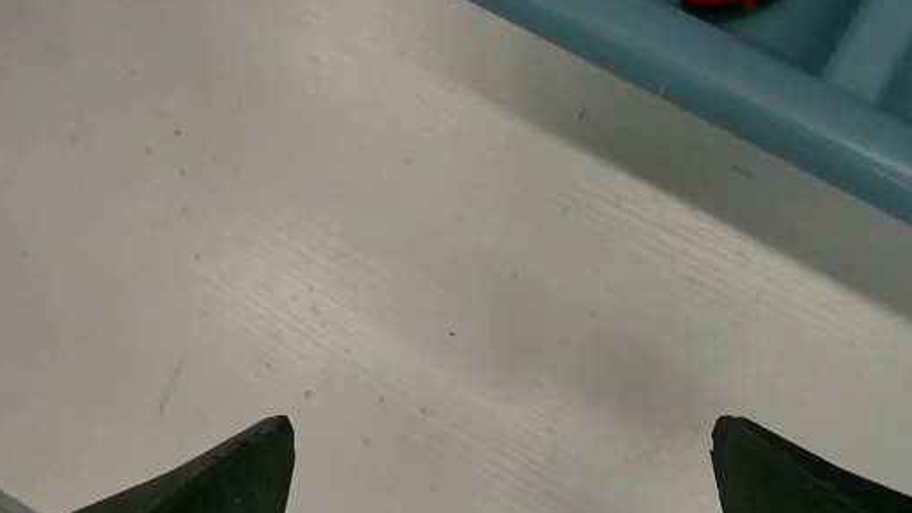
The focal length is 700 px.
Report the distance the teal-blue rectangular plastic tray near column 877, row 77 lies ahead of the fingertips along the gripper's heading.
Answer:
10.2 cm ahead.
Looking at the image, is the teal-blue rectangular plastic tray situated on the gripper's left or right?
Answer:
For the teal-blue rectangular plastic tray, it's right.
